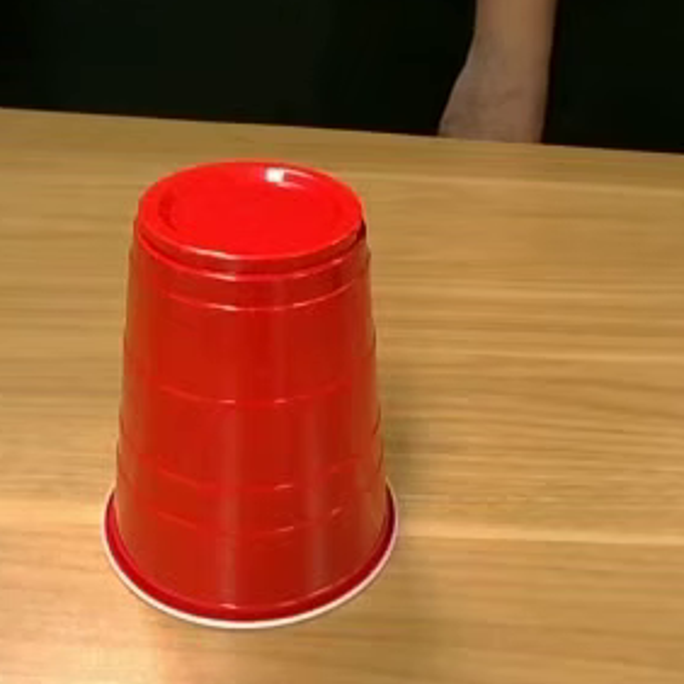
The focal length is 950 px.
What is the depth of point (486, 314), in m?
0.436
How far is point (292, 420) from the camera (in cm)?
25.5
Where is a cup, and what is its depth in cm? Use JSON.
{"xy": [253, 510], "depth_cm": 26.3}
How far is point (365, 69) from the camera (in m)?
0.736
